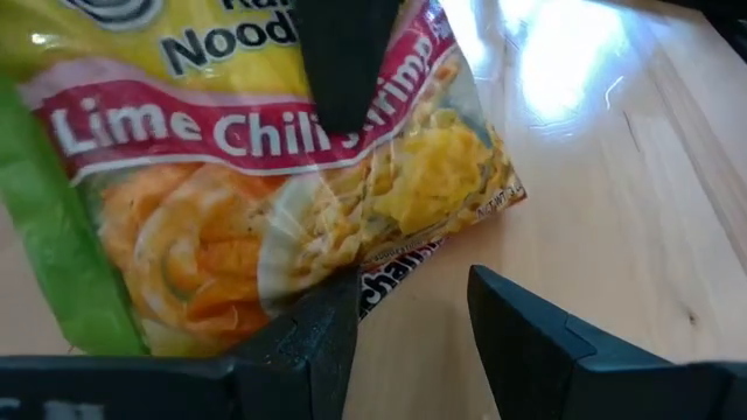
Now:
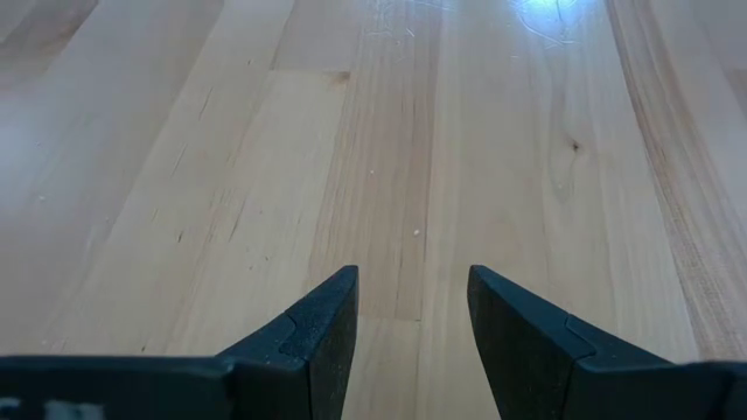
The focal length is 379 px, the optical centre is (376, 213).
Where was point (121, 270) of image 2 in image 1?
out of view
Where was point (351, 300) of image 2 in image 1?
on the gripper
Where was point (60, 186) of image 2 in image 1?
out of view
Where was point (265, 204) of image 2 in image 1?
hidden
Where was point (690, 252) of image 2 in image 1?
out of view
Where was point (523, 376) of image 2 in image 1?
on the gripper
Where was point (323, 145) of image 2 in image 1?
hidden
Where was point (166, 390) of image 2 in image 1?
on the gripper
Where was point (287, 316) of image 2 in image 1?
on the gripper
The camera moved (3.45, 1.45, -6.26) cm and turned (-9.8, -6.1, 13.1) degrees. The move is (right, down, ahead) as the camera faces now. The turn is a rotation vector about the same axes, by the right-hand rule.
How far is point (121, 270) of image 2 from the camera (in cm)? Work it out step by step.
In image 1: out of view, so can't triangulate
Depth by eye ≈ 15.8 cm
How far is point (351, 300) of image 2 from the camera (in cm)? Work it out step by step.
In image 1: it moves with the camera, so can't triangulate
Depth by eye ≈ 8.9 cm
